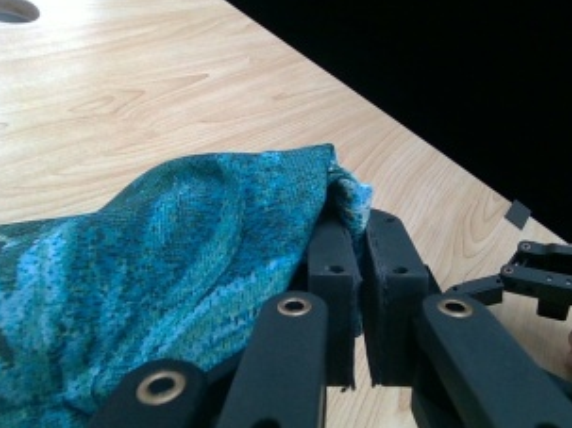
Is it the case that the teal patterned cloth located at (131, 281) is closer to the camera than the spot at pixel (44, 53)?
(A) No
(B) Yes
(B)
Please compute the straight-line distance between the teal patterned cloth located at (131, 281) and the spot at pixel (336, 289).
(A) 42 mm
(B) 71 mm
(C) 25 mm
(A)
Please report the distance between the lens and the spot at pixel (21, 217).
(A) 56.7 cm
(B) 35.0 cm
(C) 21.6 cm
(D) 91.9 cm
(C)
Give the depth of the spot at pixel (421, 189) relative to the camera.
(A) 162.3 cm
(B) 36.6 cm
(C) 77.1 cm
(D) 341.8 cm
(B)
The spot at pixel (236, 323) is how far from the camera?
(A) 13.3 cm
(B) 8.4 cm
(B)
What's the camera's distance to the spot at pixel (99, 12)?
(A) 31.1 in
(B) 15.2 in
(B)
